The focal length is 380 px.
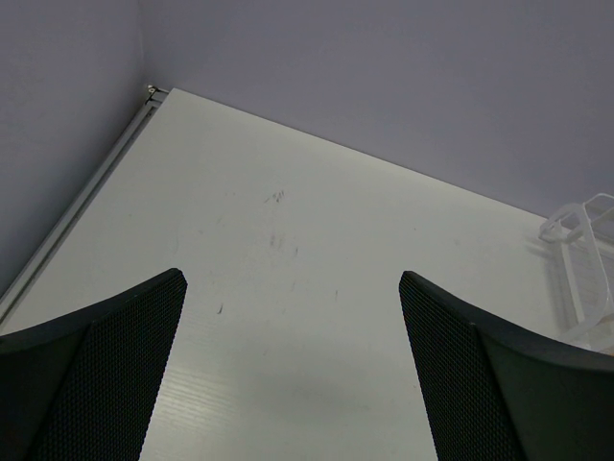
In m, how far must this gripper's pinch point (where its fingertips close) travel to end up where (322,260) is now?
0.421

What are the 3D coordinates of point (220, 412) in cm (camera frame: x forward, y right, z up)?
(42.2, -9.6, -20.3)

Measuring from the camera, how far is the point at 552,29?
505mm

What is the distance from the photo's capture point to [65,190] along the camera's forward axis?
52.8 centimetres

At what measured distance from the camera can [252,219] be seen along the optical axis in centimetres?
57.5

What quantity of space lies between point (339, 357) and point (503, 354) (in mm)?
444

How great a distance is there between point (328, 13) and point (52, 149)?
16.50 inches

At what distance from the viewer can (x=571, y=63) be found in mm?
535

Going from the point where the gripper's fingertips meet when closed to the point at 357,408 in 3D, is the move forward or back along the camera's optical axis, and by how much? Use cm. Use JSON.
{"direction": "forward", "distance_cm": 31.5}

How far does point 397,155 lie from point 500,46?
0.794 ft

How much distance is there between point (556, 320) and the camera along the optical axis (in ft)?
2.063

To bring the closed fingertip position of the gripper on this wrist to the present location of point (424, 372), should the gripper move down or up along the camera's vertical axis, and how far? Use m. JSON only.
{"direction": "down", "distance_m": 0.027}

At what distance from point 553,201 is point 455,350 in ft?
2.587

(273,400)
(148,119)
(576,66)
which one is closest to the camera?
(273,400)

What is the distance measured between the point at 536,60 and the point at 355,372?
0.511m

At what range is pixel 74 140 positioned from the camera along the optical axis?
51.5 centimetres

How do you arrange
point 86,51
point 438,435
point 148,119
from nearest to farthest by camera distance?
1. point 438,435
2. point 86,51
3. point 148,119

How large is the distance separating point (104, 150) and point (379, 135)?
47.1cm

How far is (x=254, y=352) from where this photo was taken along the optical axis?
1.537 feet

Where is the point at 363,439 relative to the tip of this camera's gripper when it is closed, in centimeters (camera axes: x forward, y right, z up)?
(29.7, 7.5, -22.9)

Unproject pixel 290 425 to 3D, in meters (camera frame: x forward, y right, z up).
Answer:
(0.433, -0.018, -0.224)

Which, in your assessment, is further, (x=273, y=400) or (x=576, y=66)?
(x=576, y=66)

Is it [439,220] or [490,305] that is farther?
[439,220]

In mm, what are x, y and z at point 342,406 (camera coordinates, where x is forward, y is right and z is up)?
(461, 45, -214)

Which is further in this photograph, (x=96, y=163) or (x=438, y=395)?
(x=96, y=163)

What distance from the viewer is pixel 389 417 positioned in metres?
0.469

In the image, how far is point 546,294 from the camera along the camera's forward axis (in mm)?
655
